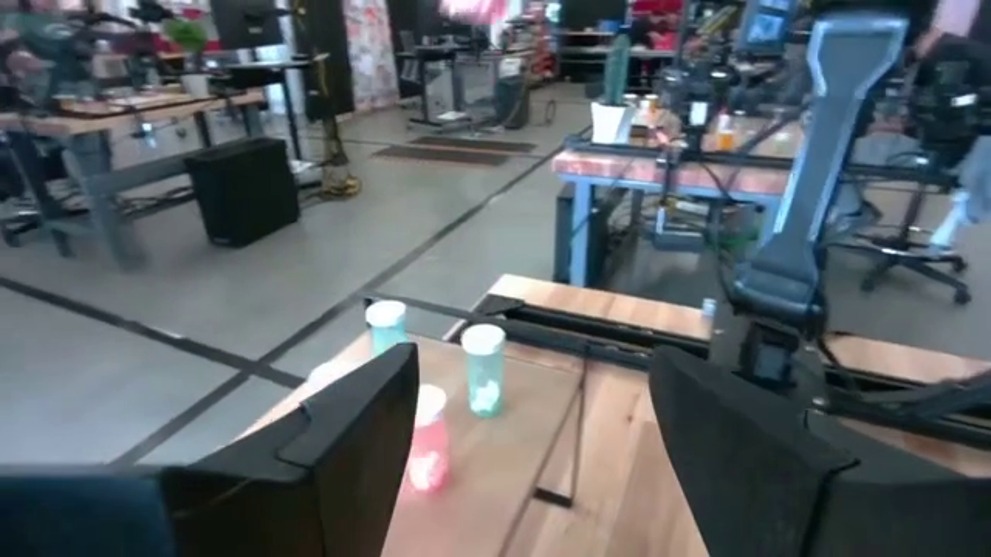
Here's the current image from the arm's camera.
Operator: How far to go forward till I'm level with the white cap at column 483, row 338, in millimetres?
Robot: Something like 204mm.
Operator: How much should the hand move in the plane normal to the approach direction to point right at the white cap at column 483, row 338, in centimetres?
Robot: Move 2.1cm left and 9.3cm down.
